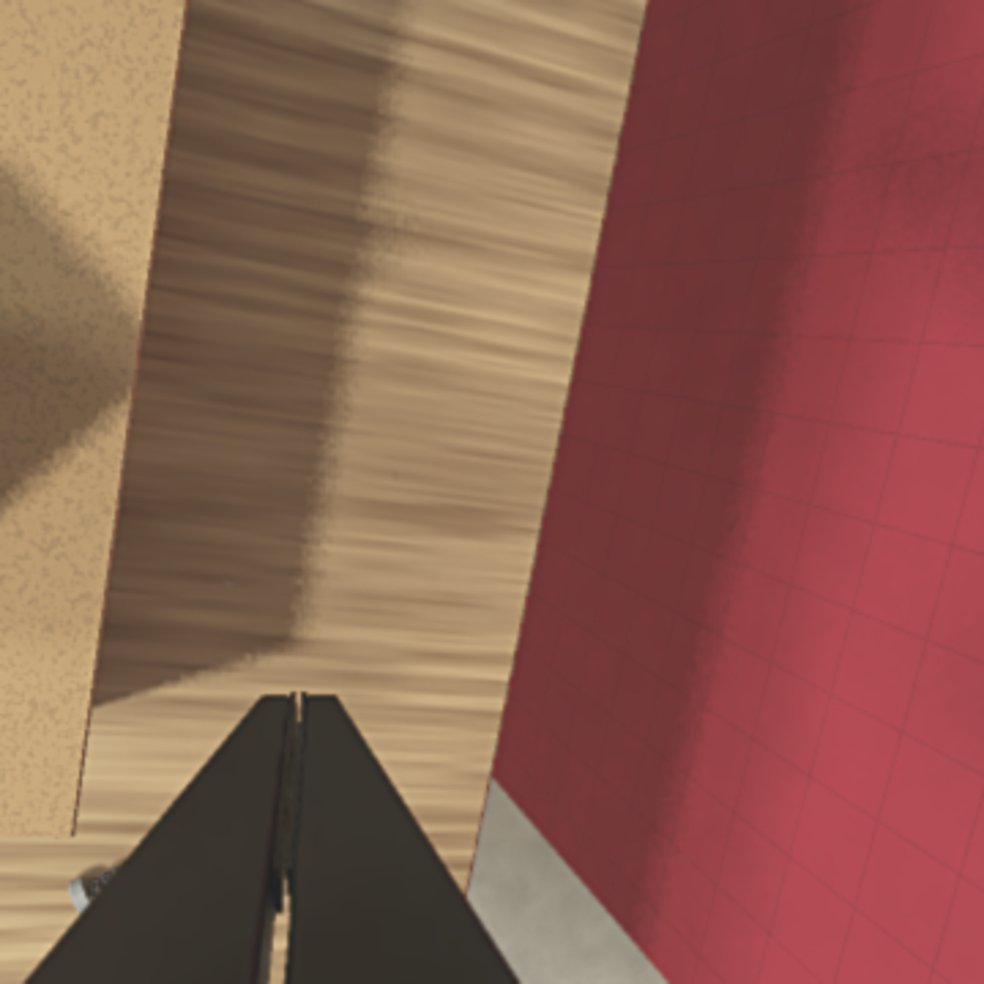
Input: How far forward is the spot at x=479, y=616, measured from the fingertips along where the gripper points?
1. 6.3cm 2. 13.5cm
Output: 2. 13.5cm
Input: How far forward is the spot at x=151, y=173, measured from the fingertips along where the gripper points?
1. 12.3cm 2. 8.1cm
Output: 2. 8.1cm
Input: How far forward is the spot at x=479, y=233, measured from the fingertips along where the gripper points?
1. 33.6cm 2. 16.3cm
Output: 2. 16.3cm
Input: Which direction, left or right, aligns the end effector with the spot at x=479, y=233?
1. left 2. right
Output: 2. right
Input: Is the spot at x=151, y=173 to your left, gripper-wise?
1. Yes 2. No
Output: 1. Yes
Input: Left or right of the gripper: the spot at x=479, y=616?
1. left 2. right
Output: 2. right
